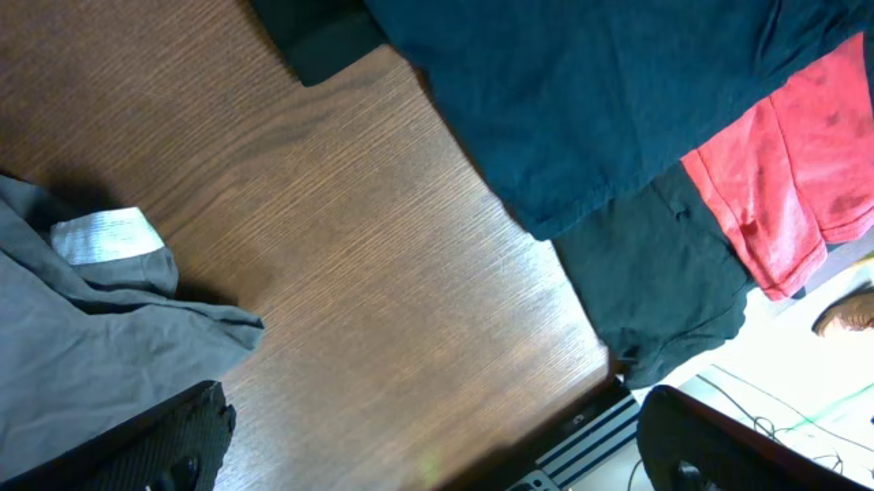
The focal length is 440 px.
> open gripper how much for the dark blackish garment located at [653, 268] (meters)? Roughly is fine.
0.12 meters
